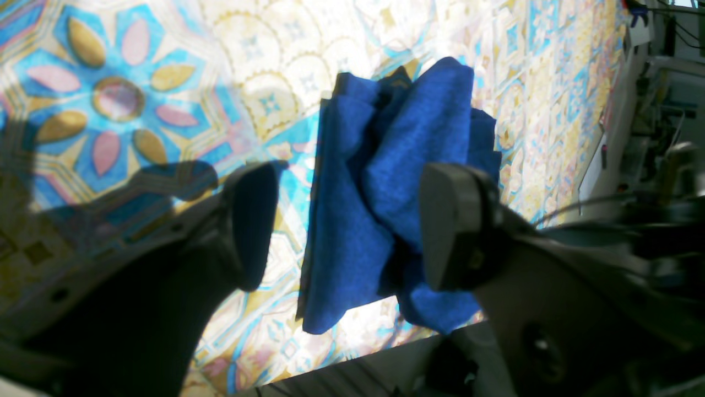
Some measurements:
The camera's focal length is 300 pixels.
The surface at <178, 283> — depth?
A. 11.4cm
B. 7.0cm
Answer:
B.
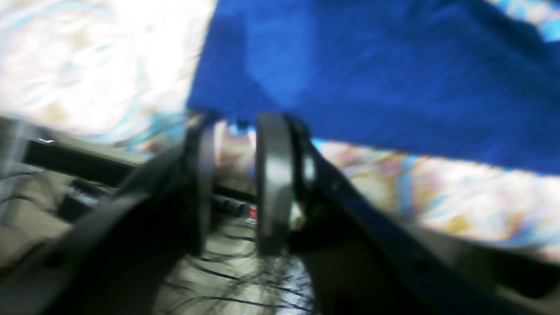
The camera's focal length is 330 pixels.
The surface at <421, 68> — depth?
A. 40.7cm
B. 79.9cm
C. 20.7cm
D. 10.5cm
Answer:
C.
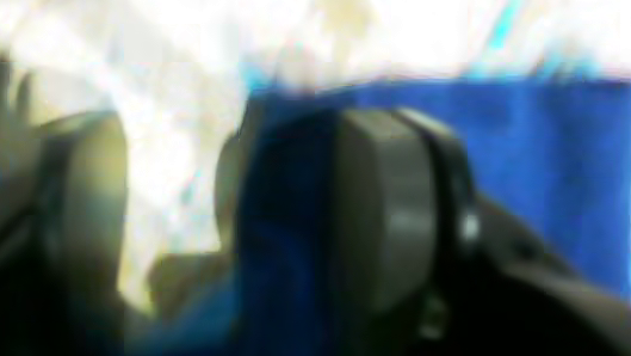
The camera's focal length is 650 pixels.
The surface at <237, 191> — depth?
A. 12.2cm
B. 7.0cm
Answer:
A.
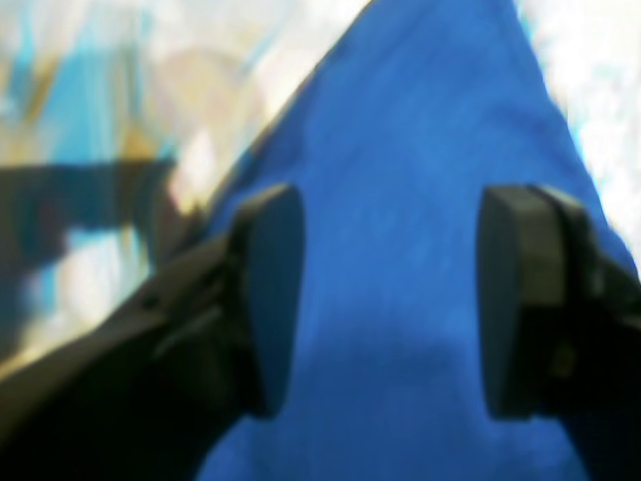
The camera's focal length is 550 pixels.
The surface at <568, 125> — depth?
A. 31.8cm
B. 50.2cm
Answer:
A.
